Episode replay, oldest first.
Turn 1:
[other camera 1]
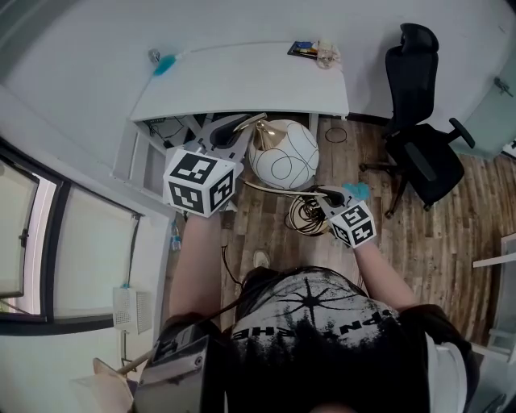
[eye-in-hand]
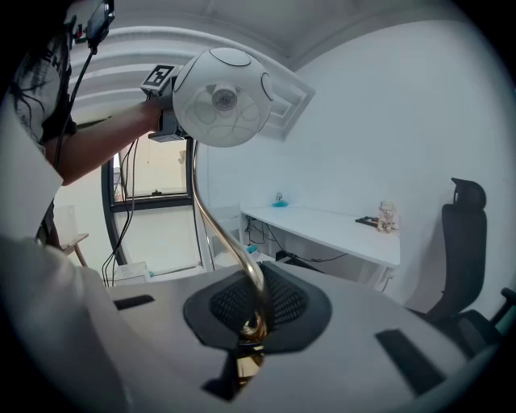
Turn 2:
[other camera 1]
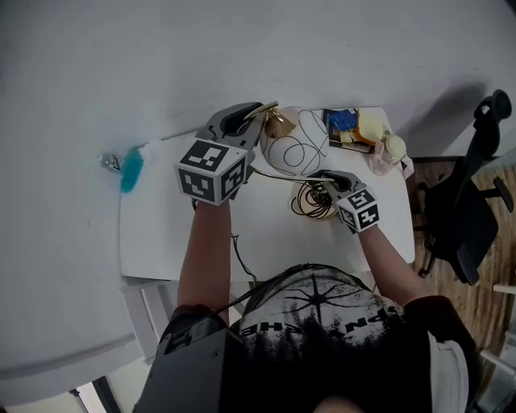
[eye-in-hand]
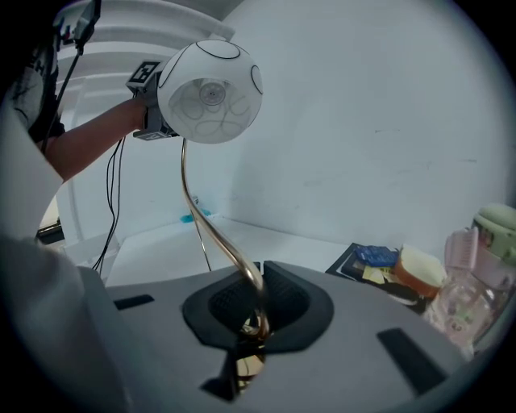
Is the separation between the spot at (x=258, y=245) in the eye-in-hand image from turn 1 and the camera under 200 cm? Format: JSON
{"estimate": true}
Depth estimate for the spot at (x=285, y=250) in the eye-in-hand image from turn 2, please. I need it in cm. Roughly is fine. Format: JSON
{"estimate_cm": 34}
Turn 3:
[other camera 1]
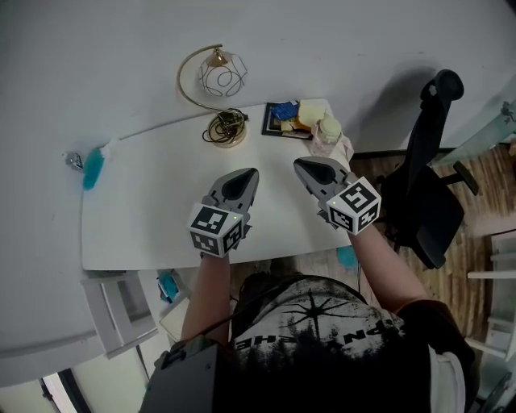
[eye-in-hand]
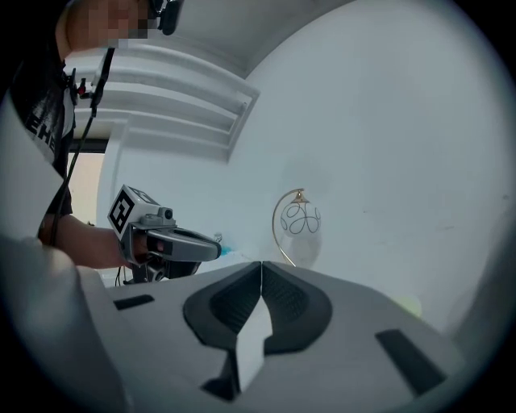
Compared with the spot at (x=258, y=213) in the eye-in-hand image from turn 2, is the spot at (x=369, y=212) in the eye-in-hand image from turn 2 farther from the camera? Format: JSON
{"estimate": false}
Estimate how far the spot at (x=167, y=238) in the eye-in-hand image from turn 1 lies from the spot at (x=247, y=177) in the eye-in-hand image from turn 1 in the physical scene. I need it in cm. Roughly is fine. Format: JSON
{"estimate_cm": 110}
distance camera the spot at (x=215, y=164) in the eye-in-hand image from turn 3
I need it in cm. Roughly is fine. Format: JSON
{"estimate_cm": 102}
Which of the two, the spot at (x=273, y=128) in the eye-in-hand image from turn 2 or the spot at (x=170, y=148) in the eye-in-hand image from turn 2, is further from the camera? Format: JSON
{"estimate": "spot at (x=170, y=148) in the eye-in-hand image from turn 2"}
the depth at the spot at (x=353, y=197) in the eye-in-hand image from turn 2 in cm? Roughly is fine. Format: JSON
{"estimate_cm": 28}
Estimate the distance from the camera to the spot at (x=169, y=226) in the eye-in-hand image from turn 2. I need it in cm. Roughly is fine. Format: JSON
{"estimate_cm": 66}
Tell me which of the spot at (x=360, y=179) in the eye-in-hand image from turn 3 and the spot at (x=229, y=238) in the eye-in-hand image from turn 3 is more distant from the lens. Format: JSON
{"estimate": "spot at (x=229, y=238) in the eye-in-hand image from turn 3"}
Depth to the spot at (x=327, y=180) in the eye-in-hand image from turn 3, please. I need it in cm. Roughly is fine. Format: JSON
{"estimate_cm": 43}
